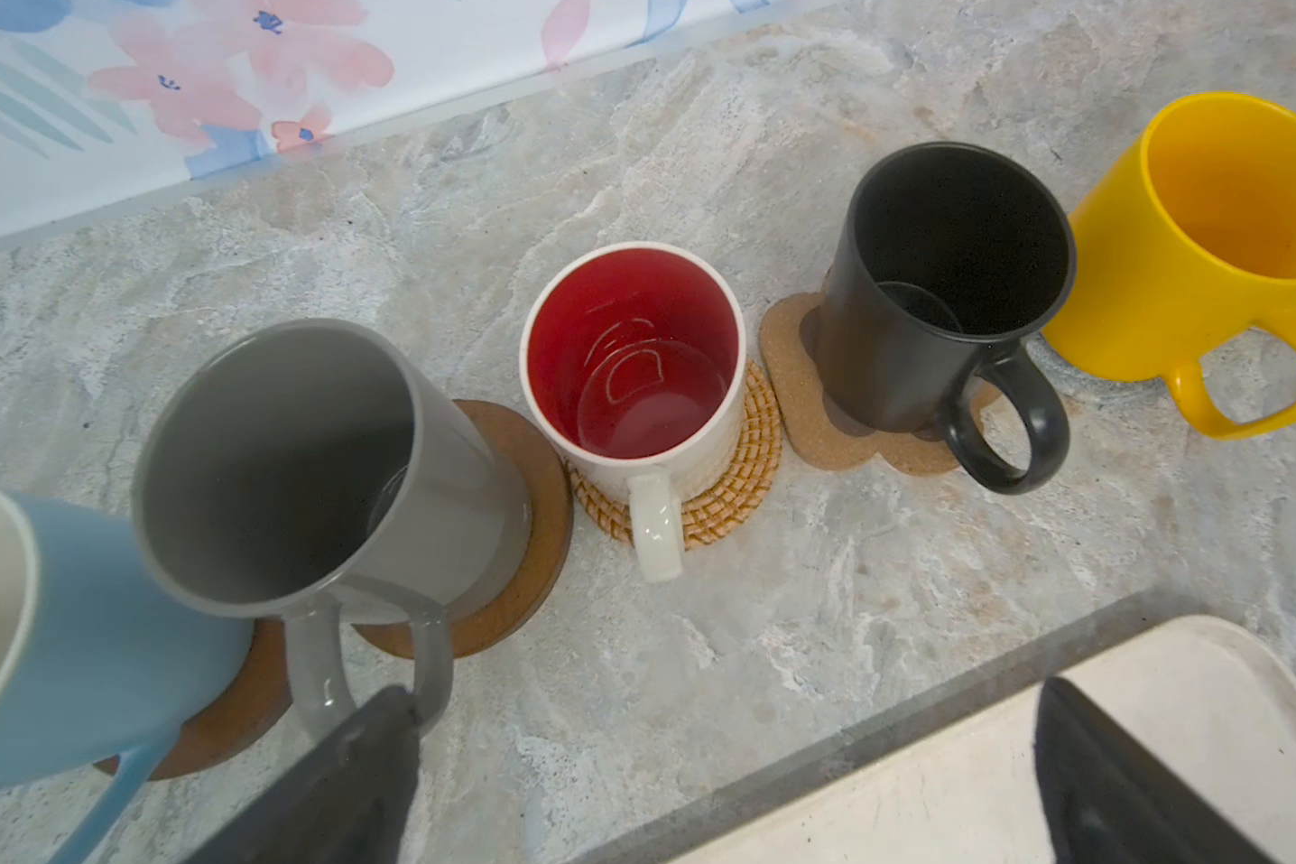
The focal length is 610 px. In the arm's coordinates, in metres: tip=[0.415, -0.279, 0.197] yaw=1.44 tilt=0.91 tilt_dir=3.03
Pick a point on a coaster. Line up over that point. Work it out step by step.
Coaster: at (743, 471)
Spot straight below the gripper: (724, 694)
Error right in the image ≈ 0.010 m
Error up in the image ≈ 0.089 m
Image right, in the arm's axes = (cos(yaw), sin(yaw)) = (cos(1.44), sin(1.44)) = (0.130, 0.991)
Image up, in the arm's axes = (-sin(yaw), cos(yaw)) = (-0.991, 0.130)
Move = error right · image right + error up · image up = 0.010 · (0.130, 0.991) + 0.089 · (-0.991, 0.130) = (-0.087, 0.021) m
Goal = tip + move = (0.415, -0.279) + (-0.087, 0.021) = (0.328, -0.258) m
Length of the move = √((-0.087)² + 0.021²) = 0.089 m
Lined up before moving (within 0.02 m)? 0.089 ≥ 0.02, so no
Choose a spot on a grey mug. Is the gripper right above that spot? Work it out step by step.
Grey mug: at (284, 460)
Spot straight below the gripper: (724, 694)
Error right in the image ≈ -0.153 m
Error up in the image ≈ 0.073 m
Image right, in the arm's axes = (cos(yaw), sin(yaw)) = (cos(1.44), sin(1.44)) = (0.130, 0.991)
Image up, in the arm's axes = (-sin(yaw), cos(yaw)) = (-0.991, 0.130)
Move = error right · image right + error up · image up = -0.153 · (0.130, 0.991) + 0.073 · (-0.991, 0.130) = (-0.092, -0.142) m
Goal = tip + move = (0.415, -0.279) + (-0.092, -0.142) = (0.323, -0.421) m
Length of the move = √((-0.092)² + (-0.142)²) = 0.169 m
Lined up (within 0.02 m)? 0.169 ≥ 0.02, so no
